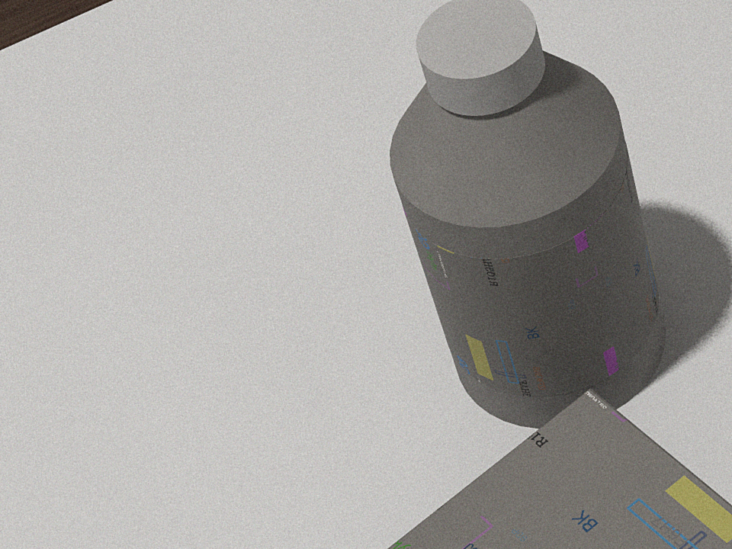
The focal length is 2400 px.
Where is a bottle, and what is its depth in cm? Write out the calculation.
Location: (525, 217)
Endpoints: (412, 234), (634, 180)
Span in the image = sqrt((634 - 412)^2 + (234 - 180)^2) = 228 px
Physical span: about 5.9 cm
Depth = focal length * physical span / span in the image = 2400 * 5.9 / 228 = 62.1 cm
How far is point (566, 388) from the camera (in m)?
0.645
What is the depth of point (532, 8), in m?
0.770
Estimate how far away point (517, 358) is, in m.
0.637
